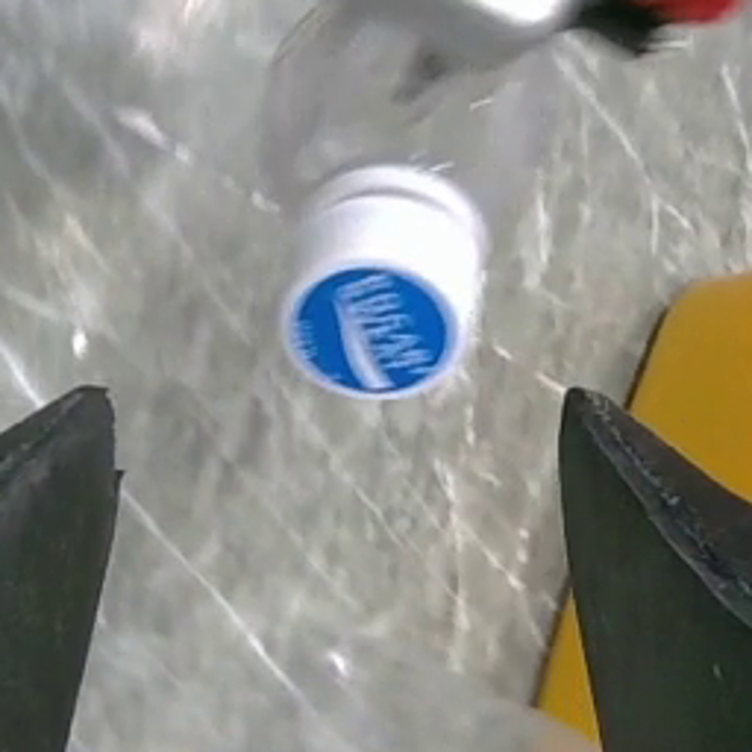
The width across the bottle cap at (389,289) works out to 2.7 cm.
